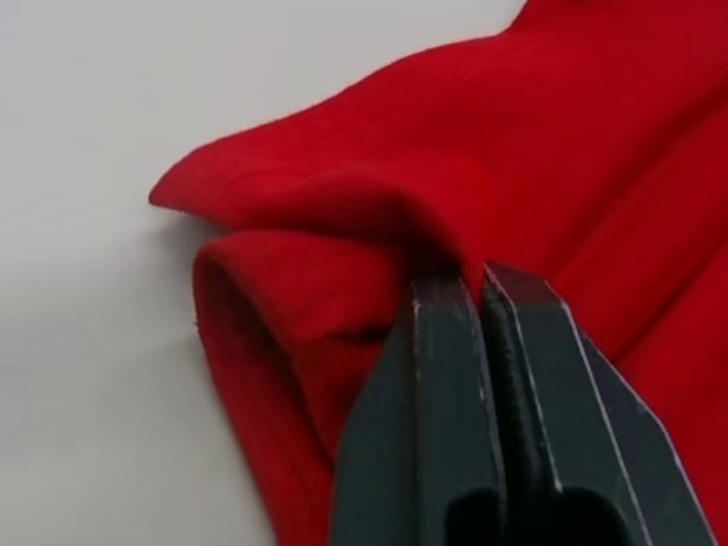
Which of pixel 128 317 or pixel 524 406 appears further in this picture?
pixel 128 317

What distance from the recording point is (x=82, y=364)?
4.24 inches

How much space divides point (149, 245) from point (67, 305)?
0.017m

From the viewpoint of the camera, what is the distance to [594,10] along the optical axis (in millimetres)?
147

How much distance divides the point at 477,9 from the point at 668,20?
0.156 feet

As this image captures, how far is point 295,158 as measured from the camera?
114mm

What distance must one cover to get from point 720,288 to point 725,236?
14mm

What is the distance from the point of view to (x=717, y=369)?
10.0cm

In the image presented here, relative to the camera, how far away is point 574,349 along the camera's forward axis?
0.220 ft

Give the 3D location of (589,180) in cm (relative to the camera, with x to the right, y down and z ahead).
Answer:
(4.1, -1.7, 11.6)

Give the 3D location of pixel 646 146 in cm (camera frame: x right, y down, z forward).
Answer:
(5.5, -2.5, 12.5)

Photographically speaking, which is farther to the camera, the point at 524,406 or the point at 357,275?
the point at 357,275

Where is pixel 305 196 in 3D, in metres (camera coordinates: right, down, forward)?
(-0.009, -0.012, 0.101)

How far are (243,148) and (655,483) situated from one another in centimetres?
8.7

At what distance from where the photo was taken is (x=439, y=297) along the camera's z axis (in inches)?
2.98

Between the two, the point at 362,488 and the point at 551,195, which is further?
the point at 551,195

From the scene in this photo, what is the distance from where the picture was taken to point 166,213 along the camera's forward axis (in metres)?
0.123

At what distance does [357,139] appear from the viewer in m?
0.116

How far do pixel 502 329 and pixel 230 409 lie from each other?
0.149 ft

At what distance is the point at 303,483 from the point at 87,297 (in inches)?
2.01

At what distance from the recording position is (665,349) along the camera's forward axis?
0.338ft
